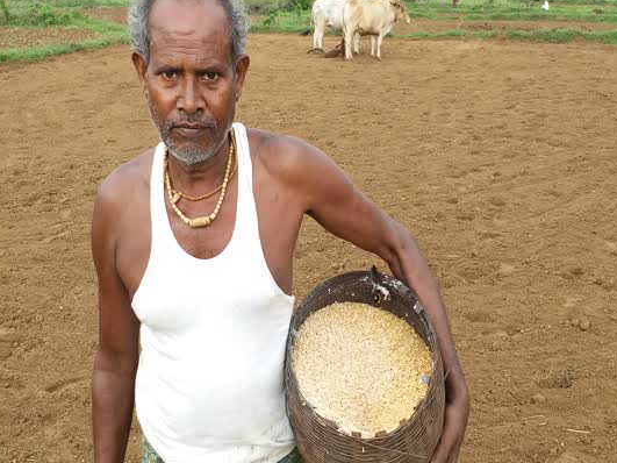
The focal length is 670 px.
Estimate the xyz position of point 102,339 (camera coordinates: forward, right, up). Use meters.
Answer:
(1.60, -0.49, -0.26)

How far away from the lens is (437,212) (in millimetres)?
5364

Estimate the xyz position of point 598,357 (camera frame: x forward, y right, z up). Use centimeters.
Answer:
(358, 154, -67)

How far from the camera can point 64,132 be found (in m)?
7.52

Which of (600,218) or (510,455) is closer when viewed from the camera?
(510,455)

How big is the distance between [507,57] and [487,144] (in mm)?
6121

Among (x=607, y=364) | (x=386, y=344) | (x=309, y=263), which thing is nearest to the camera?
(x=386, y=344)

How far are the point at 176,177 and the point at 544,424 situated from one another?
2.35 m

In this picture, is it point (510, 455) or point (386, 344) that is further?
point (510, 455)

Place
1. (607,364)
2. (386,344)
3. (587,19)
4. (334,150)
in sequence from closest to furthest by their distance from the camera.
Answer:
(386,344) → (607,364) → (334,150) → (587,19)

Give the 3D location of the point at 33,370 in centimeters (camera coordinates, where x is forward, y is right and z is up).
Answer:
(351, -144, -72)

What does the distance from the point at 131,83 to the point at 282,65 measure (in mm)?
2895

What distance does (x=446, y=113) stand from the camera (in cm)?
833

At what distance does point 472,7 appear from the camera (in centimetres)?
2313

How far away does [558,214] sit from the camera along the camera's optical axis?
17.3 ft

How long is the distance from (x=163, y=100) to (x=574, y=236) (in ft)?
13.8

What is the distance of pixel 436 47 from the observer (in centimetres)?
1420

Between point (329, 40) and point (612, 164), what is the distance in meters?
10.8

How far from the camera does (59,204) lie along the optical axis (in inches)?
220

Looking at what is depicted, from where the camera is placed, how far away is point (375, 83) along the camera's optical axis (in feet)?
34.2

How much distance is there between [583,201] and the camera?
552cm

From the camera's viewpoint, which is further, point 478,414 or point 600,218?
point 600,218

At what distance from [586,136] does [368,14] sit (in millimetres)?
6197
